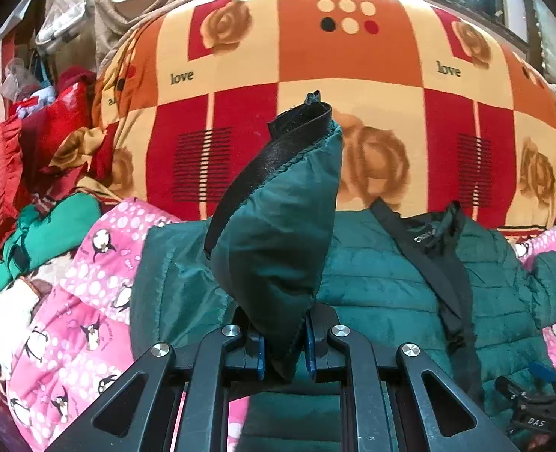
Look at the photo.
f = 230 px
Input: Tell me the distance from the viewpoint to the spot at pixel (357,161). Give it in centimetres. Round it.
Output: In camera coordinates, the spot at pixel (357,161) has a depth of 35 cm.
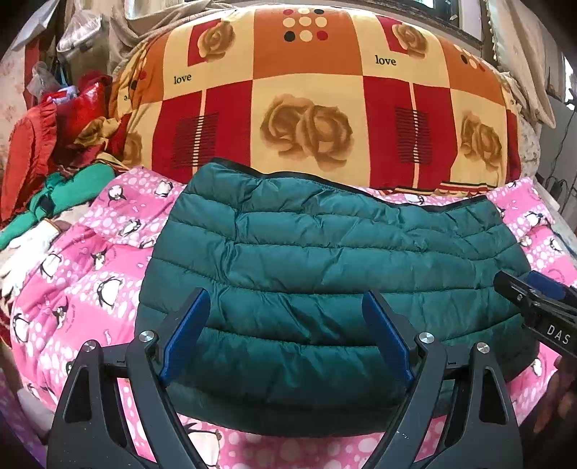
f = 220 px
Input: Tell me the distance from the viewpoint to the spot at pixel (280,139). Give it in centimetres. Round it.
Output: In camera coordinates, the spot at pixel (280,139) has a depth of 45 cm.
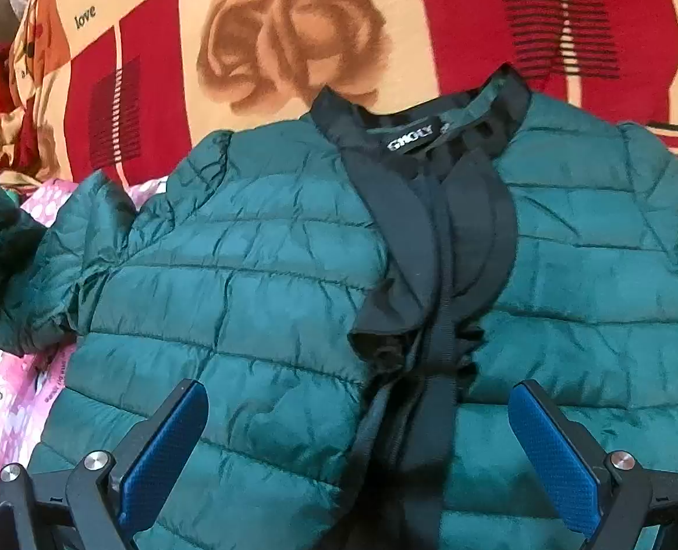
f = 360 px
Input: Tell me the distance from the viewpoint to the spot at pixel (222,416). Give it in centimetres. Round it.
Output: In camera coordinates, the spot at pixel (222,416) has a depth of 15 cm.
